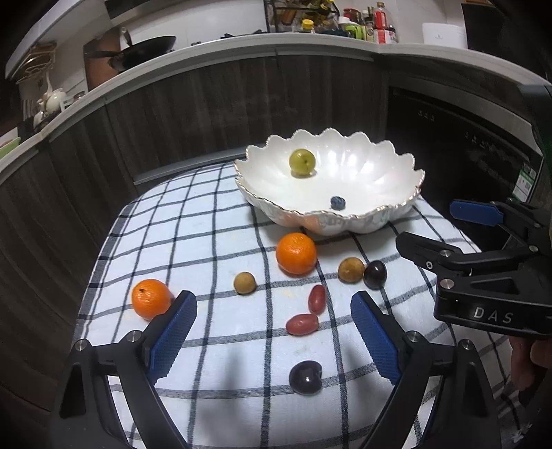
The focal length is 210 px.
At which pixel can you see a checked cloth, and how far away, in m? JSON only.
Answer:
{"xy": [221, 214], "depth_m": 0.326}

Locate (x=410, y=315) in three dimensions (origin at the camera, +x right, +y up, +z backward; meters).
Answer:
(0.136, -0.079, -0.168)

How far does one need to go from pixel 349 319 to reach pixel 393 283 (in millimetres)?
67

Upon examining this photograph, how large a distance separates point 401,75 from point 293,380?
2.686ft

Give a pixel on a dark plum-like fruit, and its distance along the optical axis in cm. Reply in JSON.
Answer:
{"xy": [305, 376], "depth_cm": 12.9}

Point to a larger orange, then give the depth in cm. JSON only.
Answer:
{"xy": [296, 253], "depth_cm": 21.3}

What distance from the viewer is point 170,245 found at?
0.28 meters

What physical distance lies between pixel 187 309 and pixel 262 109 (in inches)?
26.55

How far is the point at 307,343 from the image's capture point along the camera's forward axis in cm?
17.0

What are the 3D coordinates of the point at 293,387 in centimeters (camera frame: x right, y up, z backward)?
(1.5, -11.4, -12.9)

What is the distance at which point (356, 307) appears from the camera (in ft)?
0.34

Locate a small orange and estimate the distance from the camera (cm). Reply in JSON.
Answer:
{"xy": [151, 299], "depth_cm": 18.3}

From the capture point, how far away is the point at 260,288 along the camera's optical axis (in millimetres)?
221

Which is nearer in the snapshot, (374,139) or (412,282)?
(412,282)

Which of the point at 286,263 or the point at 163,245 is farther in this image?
the point at 163,245

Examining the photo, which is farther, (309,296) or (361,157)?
(361,157)

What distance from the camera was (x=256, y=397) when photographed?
0.446ft

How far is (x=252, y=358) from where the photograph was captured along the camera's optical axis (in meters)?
0.16

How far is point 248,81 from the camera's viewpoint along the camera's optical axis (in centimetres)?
52.9

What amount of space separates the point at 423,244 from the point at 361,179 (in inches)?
10.81

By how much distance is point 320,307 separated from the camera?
185 mm
